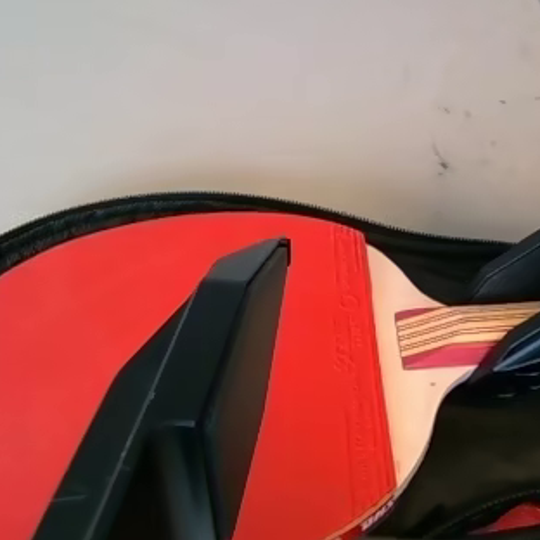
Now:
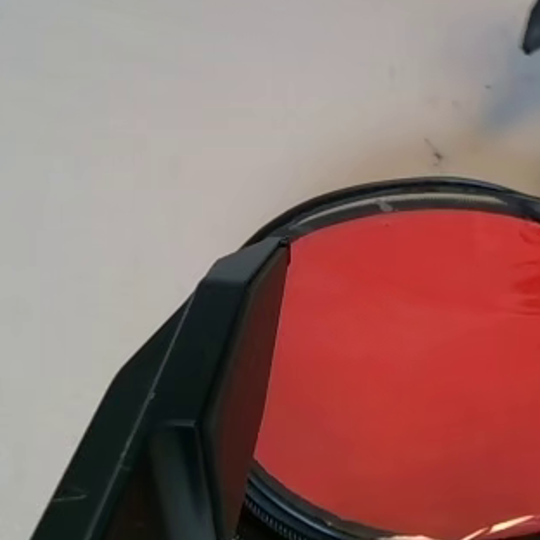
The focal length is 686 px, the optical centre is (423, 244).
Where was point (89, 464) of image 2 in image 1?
on the gripper
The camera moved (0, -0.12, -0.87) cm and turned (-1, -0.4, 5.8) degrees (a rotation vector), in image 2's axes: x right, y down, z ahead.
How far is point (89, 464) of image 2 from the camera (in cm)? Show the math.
Same point in image 1: it moves with the camera, so can't triangulate
Depth ≈ 7.1 cm
